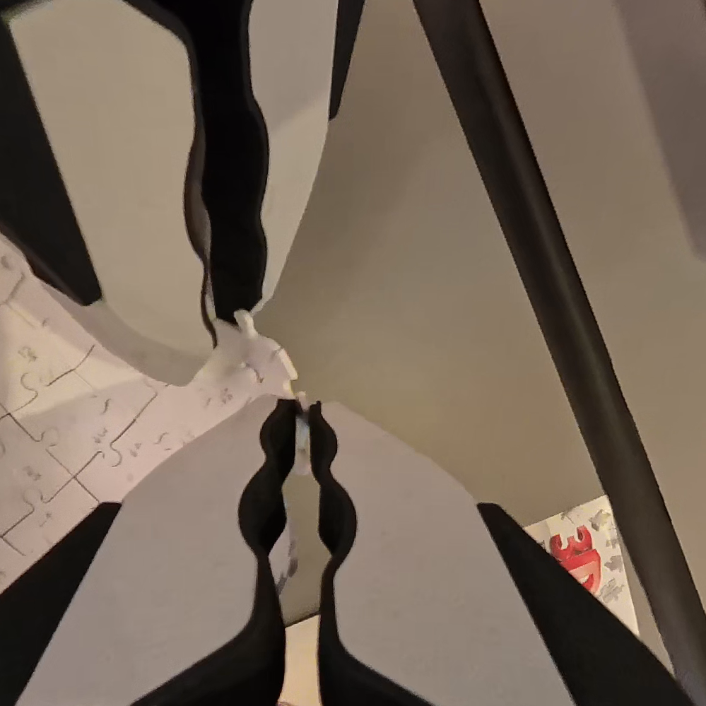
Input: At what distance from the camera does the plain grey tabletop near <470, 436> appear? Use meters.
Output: 0.225m
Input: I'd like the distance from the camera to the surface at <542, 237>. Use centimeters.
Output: 23.6cm
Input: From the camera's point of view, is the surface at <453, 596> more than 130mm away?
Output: nope
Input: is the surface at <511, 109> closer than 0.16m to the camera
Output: nope
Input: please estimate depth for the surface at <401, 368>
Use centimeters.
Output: 21.8cm
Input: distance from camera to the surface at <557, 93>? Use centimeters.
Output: 23.9cm
